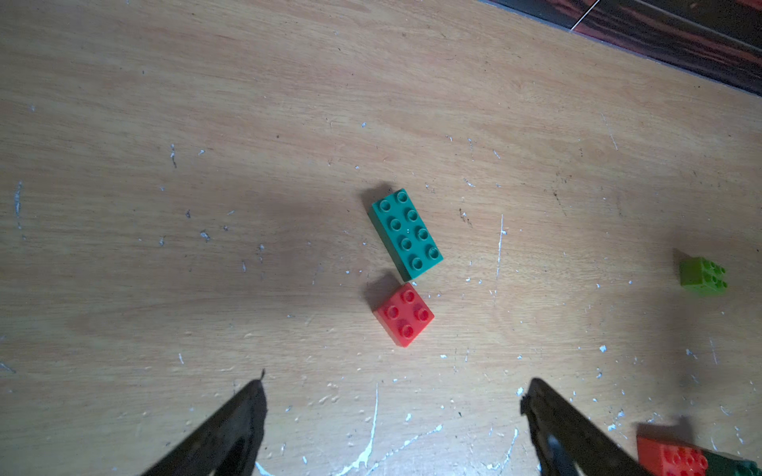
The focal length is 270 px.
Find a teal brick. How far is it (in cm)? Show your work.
Position in the image: (400, 227)
Edges: (384, 198), (425, 271)
Span in pixels = sqrt((425 - 384)^2 + (271 - 198)^2) = 84 px
Actual span ≈ 6.3 cm
Depth = focal length * actual span / span in pixels = 270 * 6.3 / 84 = 20.2 cm
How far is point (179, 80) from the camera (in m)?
0.21
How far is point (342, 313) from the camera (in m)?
0.20
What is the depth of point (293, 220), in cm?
20.8
